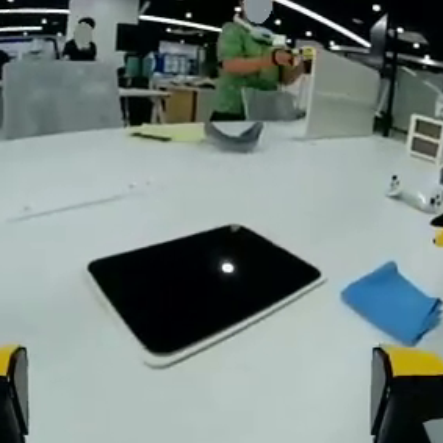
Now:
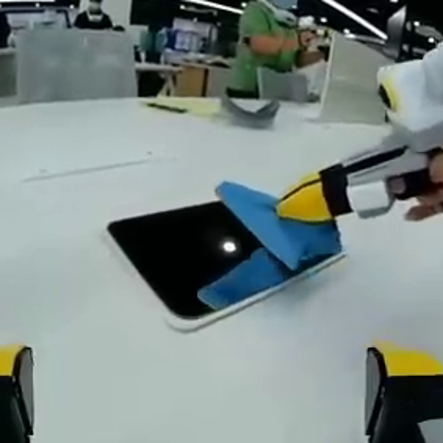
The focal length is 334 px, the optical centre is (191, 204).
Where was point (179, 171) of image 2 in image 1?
[161, 203]
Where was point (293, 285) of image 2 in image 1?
[272, 314]
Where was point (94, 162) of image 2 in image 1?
[79, 198]
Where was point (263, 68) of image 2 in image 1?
[247, 88]
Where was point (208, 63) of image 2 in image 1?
[197, 85]
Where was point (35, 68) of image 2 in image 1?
[21, 101]
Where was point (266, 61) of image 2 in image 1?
[248, 82]
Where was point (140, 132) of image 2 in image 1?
[124, 164]
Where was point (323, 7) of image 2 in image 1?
[307, 20]
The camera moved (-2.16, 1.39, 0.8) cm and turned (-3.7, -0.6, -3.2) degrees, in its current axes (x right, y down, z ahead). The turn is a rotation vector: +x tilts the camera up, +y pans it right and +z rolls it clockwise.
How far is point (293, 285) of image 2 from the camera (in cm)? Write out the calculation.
Match in image 1: (272, 314)
Lens distortion: too large to triangulate
Depth by eye ~ 30.6 cm
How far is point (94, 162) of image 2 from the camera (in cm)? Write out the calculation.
Match in image 1: (79, 198)
Lens distortion: too large to triangulate
Depth by eye ~ 52.9 cm
